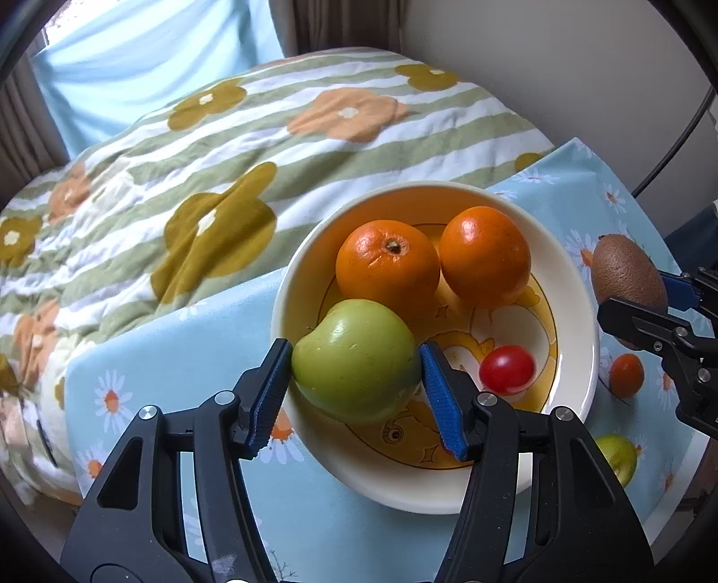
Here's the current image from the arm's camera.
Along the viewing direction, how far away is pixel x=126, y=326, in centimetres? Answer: 34.9 centimetres, roughly.
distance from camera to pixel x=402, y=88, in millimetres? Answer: That's 659 millimetres.
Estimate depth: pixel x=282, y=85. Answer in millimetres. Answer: It's roughly 655 millimetres from the lens.
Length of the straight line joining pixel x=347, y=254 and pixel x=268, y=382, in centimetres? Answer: I'd say 7.6 centimetres.
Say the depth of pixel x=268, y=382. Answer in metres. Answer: About 0.086 metres from the camera.
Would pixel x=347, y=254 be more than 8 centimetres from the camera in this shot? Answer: Yes.
